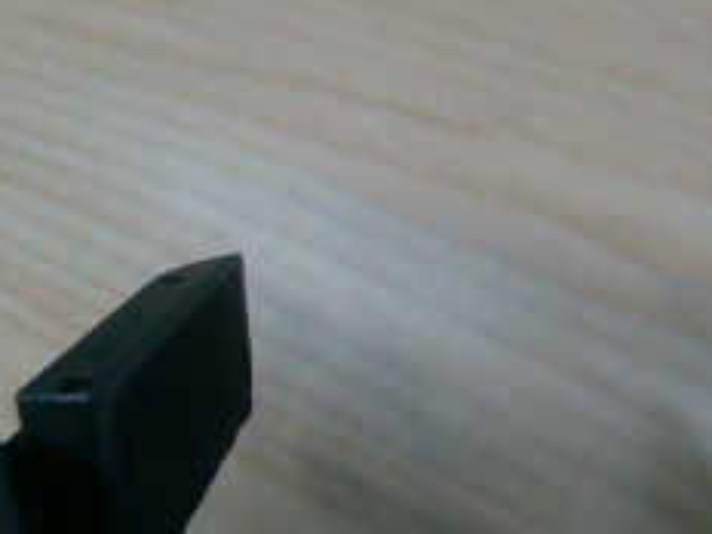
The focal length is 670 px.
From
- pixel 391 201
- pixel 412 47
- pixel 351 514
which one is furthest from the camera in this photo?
pixel 412 47

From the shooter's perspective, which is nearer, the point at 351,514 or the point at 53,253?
the point at 351,514

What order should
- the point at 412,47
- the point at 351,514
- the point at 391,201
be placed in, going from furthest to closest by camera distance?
1. the point at 412,47
2. the point at 391,201
3. the point at 351,514

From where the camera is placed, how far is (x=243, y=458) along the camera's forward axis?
11.7 cm

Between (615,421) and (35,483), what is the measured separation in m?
0.086

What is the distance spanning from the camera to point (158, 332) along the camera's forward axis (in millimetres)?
76

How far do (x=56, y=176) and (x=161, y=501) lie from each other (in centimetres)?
10.1

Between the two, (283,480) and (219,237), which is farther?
(219,237)

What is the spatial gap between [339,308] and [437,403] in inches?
1.05

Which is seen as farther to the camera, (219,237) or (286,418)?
(219,237)

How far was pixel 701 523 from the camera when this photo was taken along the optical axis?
10.0 cm

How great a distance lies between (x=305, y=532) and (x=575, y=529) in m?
0.043

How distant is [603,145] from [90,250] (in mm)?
110

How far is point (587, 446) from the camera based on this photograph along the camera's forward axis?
4.30 inches

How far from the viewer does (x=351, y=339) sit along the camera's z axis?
125mm

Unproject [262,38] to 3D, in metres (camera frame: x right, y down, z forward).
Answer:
(-0.023, -0.057, 0.170)

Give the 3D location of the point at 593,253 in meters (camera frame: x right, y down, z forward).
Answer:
(0.047, -0.003, 0.128)

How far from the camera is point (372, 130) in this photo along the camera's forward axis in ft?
0.494

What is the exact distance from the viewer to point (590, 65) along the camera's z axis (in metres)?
0.153

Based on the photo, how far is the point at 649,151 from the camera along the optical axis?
13.8 centimetres

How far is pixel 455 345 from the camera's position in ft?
0.399

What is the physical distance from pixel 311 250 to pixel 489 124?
0.162ft

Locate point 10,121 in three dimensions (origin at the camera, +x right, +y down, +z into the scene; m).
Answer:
(-0.079, -0.034, 0.165)
